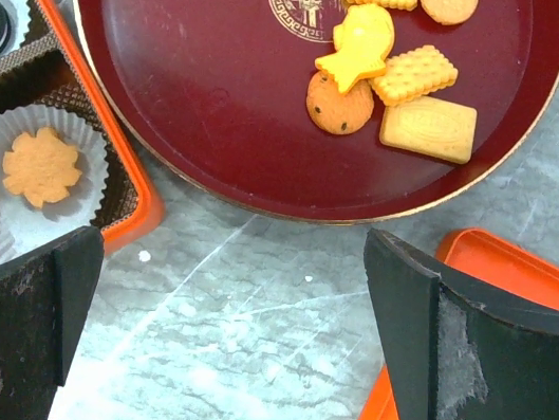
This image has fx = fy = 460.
If an object sitting exactly at the photo's centre swapped places with the orange tray seen at x=486, y=257, which way would that object move, left or right?
right
The orange tray seen at x=486, y=257 would fall on which page of a book spread, left or right, if the image is printed as-is?
right
